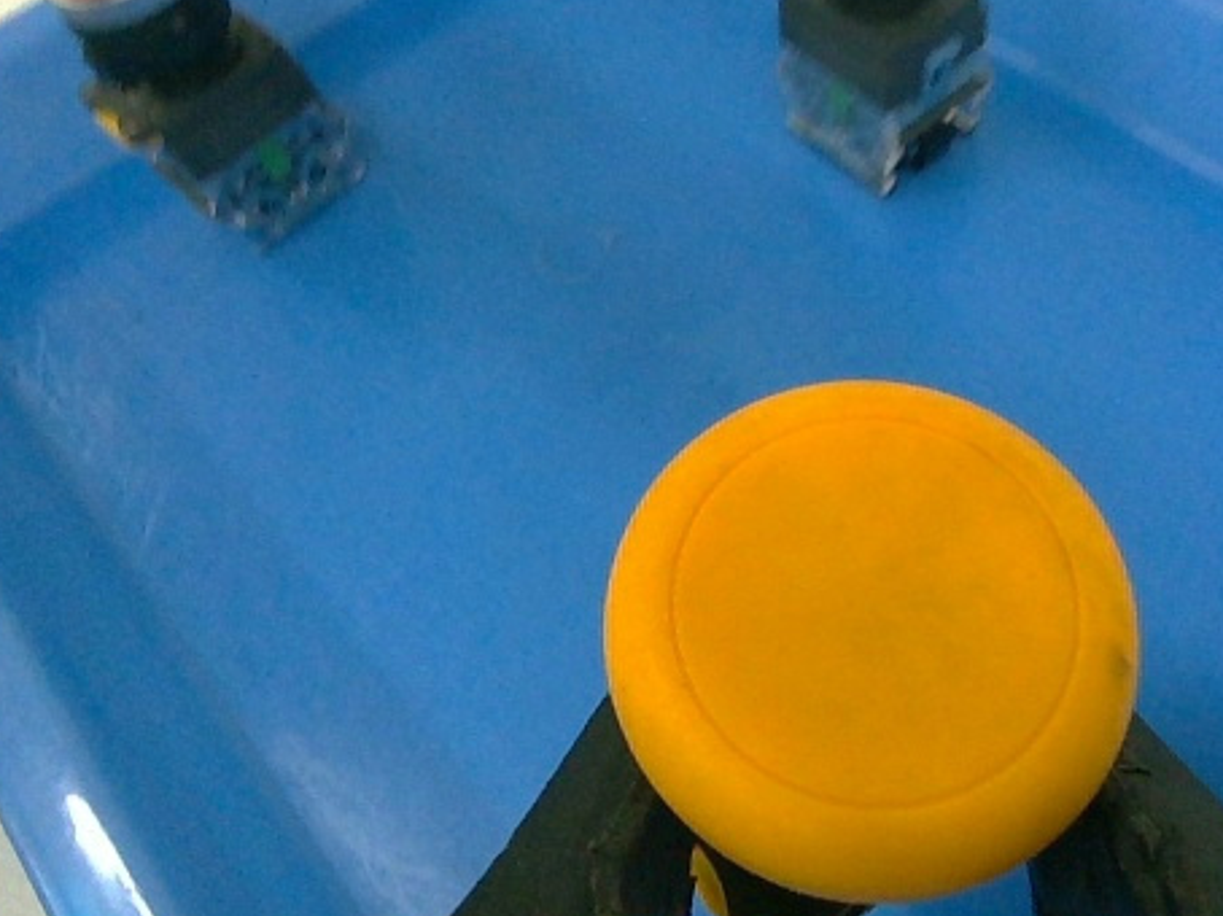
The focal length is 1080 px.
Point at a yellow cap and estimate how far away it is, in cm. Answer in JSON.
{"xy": [871, 618], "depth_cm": 7.5}
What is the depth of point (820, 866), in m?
0.069
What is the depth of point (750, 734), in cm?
7.1
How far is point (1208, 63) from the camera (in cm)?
21.4
